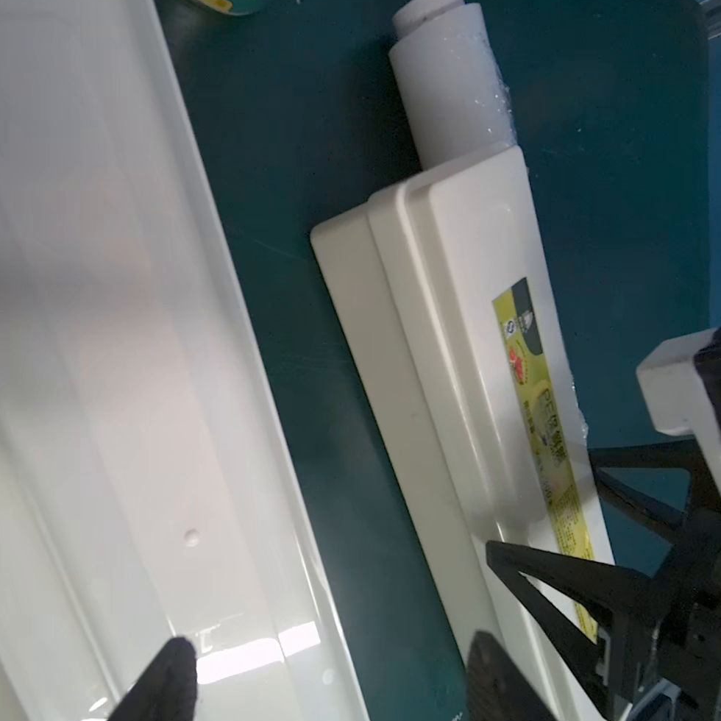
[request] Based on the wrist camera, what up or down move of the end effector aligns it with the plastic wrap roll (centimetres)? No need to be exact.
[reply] up by 9
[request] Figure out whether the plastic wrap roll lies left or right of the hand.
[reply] right
